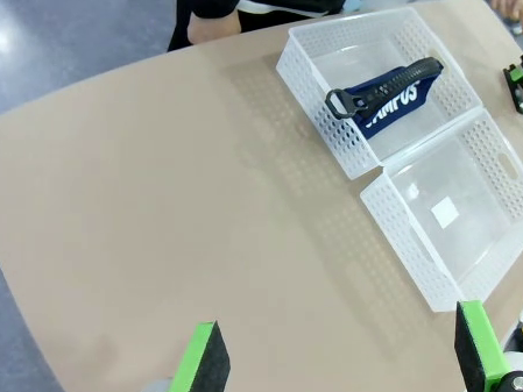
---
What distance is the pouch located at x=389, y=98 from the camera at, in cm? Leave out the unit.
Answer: 53.5
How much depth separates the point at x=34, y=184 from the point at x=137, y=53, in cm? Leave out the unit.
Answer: 119.5
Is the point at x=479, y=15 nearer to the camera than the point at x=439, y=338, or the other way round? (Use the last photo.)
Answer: point at x=439, y=338
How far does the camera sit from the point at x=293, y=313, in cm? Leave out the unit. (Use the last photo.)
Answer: 45.8
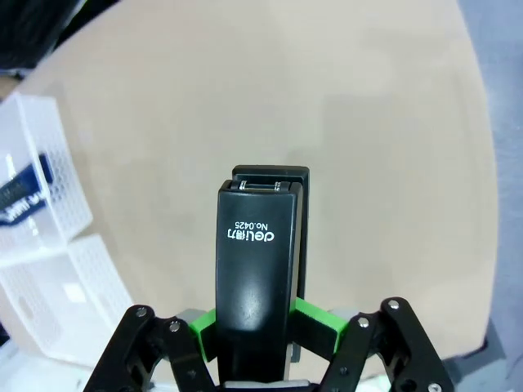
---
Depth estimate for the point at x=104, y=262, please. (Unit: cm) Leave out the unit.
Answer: 37.1
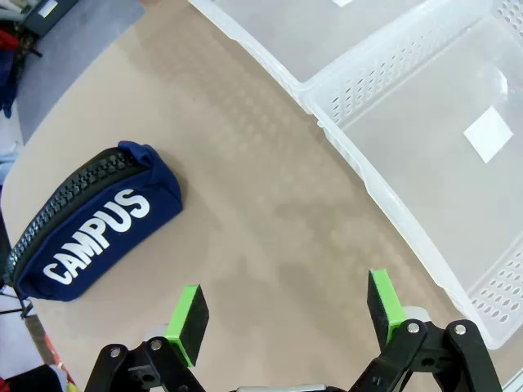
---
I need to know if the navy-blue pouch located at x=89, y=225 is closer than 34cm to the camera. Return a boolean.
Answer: true
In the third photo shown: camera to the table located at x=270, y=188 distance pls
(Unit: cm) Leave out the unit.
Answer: 25.4
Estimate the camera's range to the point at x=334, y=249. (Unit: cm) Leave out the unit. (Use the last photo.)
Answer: 23.7
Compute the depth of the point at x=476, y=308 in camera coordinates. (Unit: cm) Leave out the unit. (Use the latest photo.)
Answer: 18.1
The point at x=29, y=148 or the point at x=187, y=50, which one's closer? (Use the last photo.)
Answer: point at x=187, y=50
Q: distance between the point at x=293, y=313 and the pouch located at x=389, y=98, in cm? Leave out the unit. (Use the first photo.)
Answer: 30.6
